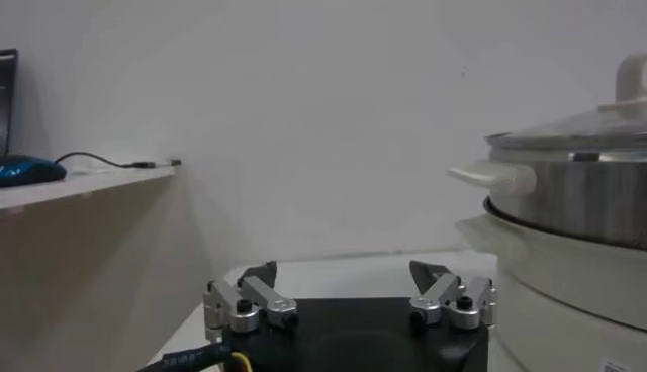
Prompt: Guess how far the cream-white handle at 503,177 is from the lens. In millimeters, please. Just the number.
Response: 269

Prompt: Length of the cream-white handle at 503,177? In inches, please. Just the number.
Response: 3.3

